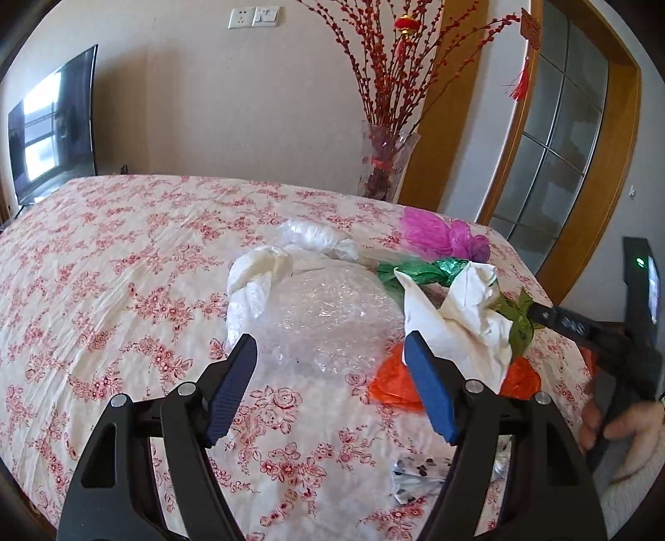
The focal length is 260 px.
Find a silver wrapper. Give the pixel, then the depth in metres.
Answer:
(420,479), 0.122 metres

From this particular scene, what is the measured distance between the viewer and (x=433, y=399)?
0.08m

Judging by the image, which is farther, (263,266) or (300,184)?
(300,184)

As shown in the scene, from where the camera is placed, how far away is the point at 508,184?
109.6cm

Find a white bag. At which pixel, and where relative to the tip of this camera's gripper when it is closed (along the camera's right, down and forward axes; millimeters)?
(461,325), offset (92, 4, 31)

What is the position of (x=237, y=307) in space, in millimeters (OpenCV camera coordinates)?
(-65, 26, 169)

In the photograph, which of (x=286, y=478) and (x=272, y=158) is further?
(x=272, y=158)

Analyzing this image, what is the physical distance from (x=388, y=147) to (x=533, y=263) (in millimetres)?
1613

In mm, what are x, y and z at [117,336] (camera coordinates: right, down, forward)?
(-188, 58, 161)

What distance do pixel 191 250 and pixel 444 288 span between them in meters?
0.31

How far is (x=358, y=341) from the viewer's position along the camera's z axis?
0.19m

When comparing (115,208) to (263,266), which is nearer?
(263,266)

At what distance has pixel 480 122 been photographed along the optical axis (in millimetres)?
687

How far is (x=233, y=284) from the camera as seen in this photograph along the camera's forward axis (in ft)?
0.60

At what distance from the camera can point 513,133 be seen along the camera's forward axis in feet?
2.21

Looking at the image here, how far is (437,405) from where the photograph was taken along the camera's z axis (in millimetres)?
74

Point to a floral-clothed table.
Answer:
(104, 266)

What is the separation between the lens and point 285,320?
175 millimetres

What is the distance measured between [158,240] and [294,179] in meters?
0.67

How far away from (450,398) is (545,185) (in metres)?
1.66

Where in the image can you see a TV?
(54, 125)
